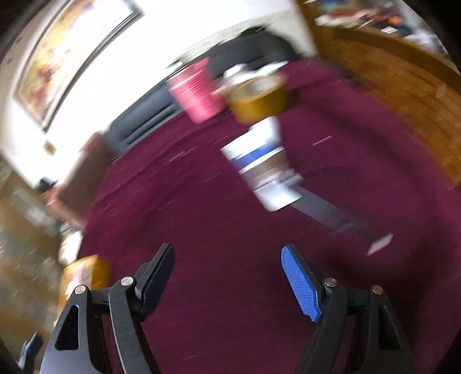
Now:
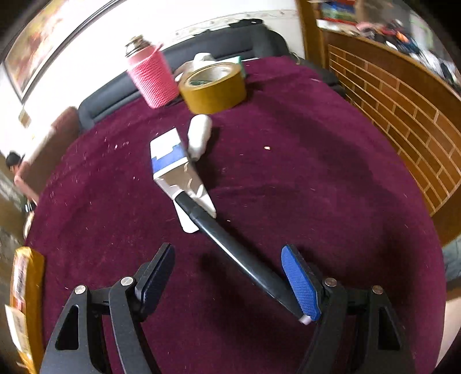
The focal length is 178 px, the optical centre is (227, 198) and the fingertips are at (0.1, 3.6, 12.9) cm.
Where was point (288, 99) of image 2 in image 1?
[325, 101]
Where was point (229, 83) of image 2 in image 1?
[278, 92]
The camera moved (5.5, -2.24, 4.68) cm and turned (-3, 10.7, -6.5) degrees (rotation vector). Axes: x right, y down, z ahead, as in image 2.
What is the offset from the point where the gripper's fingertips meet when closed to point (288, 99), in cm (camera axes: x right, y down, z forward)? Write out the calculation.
In image 1: (325, 101)
Lens distortion: too large to triangulate
Estimated depth ≈ 22.3 cm
Right of the camera ≈ 9.0 cm
Down from the camera ≈ -14.8 cm
Offset = (right, down, depth) − fingertips = (9.0, -14.8, 22.3) − (0.1, 3.6, 12.9) = (8.9, -18.4, 9.4) cm
Between the fingers? no
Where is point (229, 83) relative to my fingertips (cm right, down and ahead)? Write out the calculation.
In image 1: (278, 92)
Lens distortion: too large to triangulate
Estimated depth ≈ 22.1 cm
Right of the camera ≈ 0.3 cm
Down from the camera ≈ -17.0 cm
Offset = (right, down, depth) − fingertips = (0.3, -17.0, 22.1) − (0.1, 3.6, 12.9) = (0.2, -20.6, 9.2) cm
Between the fingers? no
